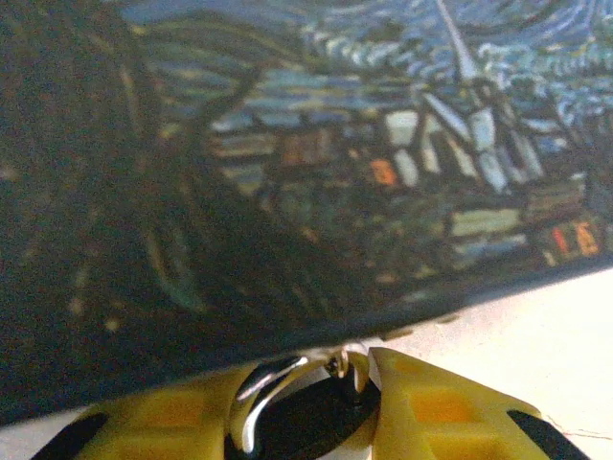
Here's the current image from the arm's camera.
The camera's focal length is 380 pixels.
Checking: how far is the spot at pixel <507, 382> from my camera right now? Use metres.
0.11 metres.

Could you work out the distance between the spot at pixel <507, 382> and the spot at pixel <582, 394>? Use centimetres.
3 centimetres.

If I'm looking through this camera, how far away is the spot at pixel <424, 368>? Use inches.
3 inches.

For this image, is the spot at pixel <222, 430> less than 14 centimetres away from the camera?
Yes.

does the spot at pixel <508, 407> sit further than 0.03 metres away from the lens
Yes.

